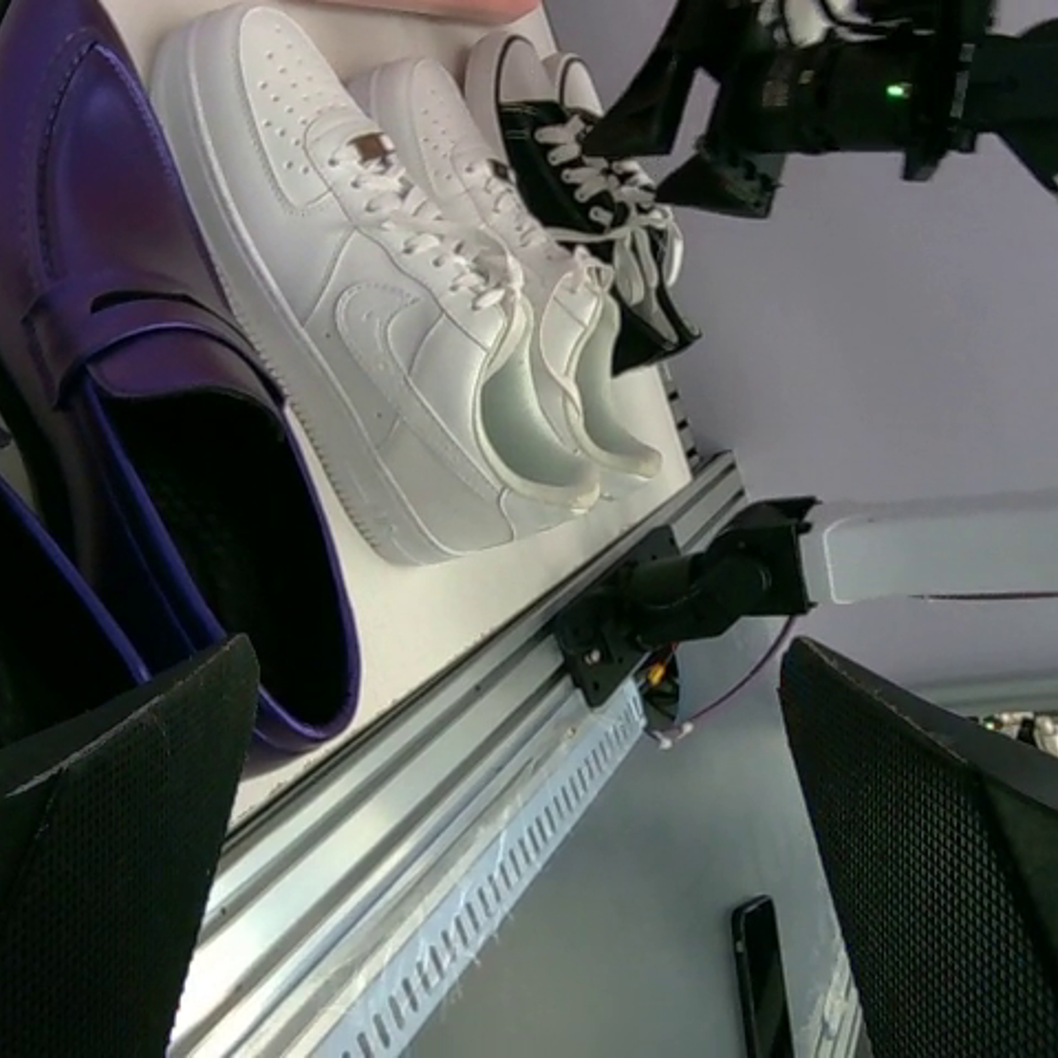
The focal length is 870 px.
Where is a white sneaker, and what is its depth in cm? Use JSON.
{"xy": [413, 98], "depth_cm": 46.9}
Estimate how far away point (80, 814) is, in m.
0.09
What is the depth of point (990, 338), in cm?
77.4
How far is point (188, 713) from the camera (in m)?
0.11
